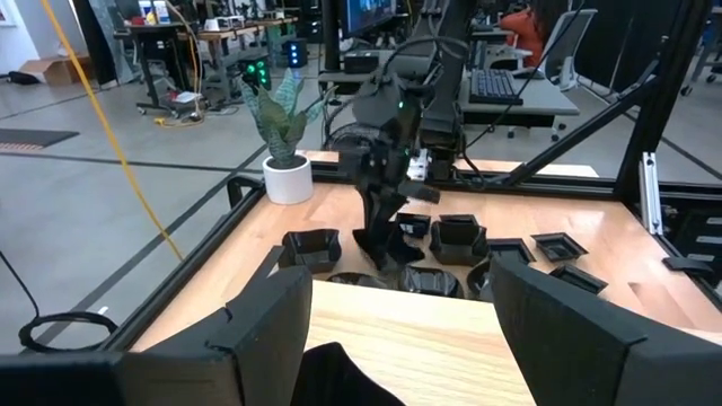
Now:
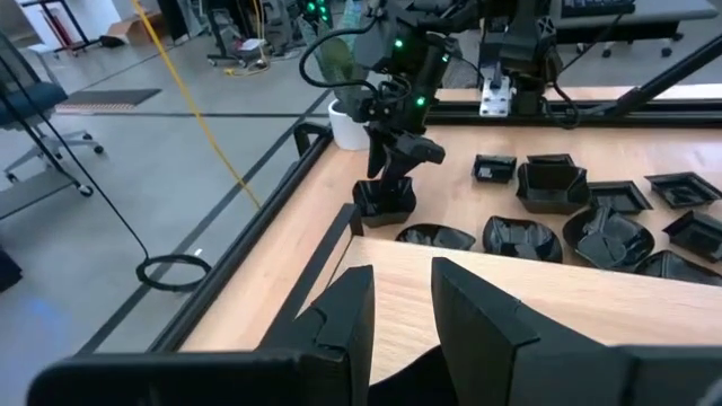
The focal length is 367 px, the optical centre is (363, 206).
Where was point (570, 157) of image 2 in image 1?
[474, 217]
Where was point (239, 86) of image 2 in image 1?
[170, 136]
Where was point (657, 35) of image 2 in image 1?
[540, 124]
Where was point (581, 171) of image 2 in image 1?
[481, 229]
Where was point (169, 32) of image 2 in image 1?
[96, 76]
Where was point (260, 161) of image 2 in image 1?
[185, 213]
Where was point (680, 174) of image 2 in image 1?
[557, 234]
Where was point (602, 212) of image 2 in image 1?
[498, 264]
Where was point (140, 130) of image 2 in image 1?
[48, 173]
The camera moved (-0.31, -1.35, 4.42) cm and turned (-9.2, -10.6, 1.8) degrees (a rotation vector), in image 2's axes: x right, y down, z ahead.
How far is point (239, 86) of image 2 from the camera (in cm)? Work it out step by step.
Match in image 1: (170, 136)
Lens distortion: small
Without the rotation = (170, 136) rotated by (9.2, 10.6, -1.8) degrees = (241, 85)
Shift in x = 241 − 239 = 2 px, too small to triangulate
Depth by eye ≈ 374.9 cm
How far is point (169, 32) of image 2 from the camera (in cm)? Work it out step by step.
Match in image 1: (96, 76)
Lens distortion: small
Without the rotation = (96, 76) rotated by (9.2, 10.6, -1.8) degrees = (171, 31)
Shift in x = 171 − 169 = 2 px, too small to triangulate
Depth by eye ≈ 524.2 cm
